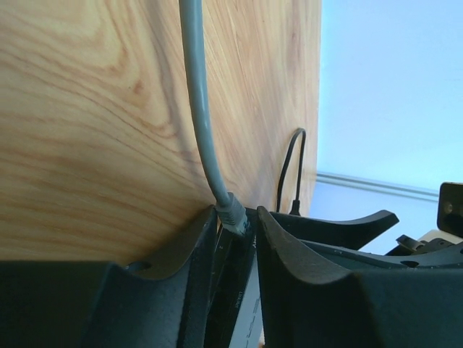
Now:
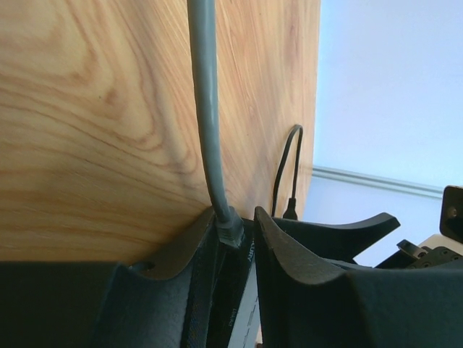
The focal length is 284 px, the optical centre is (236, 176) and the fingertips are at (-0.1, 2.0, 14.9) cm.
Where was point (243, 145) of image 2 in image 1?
[248, 142]
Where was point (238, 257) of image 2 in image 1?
[243, 244]
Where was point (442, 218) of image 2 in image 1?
[439, 213]
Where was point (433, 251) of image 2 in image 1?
[430, 243]
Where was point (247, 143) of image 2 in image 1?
[252, 141]
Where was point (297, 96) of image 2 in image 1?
[300, 100]
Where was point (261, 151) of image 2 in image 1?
[265, 151]
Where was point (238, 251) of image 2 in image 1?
[243, 238]
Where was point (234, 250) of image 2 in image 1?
[239, 238]
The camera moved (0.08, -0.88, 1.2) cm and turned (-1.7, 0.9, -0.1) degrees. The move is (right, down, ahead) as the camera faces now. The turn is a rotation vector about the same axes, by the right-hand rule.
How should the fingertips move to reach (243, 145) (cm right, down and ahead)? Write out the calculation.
Same point in image 1: (248, 142)
Lens distortion: small, but there's too little parallax to triangulate reliably
Depth by eye ≈ 18.0 cm
Right of the camera = (x − centre x) × depth ÷ focal length = (243 − 236) × 18.0 ÷ 284 = 0.4 cm
Down from the camera = (y − centre y) × depth ÷ focal length = (145 − 176) × 18.0 ÷ 284 = -2.0 cm
From the fingertips = (right, down, depth) − fingertips = (0.4, -2.0, 18.0) − (-0.1, 2.0, 14.9) = (0.5, -4.0, 3.1) cm
Would the fingertips close on that exact spot? no
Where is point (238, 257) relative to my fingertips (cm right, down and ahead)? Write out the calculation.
Same point in image 1: (243, 244)
Lens distortion: small
Without the rotation = (243, 244) rotated by (1.7, -0.9, 0.1) degrees = (238, 235)
Shift in y = 235 − 257 = -22 px
Pixels from centre = 235 − 176 = 59 px
Depth = (focal length × move down − pixels from centre × move ahead) ÷ shift = (284 × (-0.88) − 59 × 1.2) ÷ (-22) = (-249.92 − 70.8) ÷ (-22) = -320.72 ÷ (-22) = 14.6 cm
Right of the camera = (x − centre x) × depth ÷ focal length = (238 − 236) × 14.6 ÷ 284 = 0.1 cm
Down from the camera = (y − centre y) × depth ÷ focal length = (257 − 176) × 14.6 ÷ 284 = 4.2 cm
From the fingertips = (right, down, depth) − fingertips = (0.1, 4.2, 14.6) − (-0.1, 2.0, 14.9) = (0.2, 2.2, -0.3) cm
Would the fingertips close on that exact spot? maybe
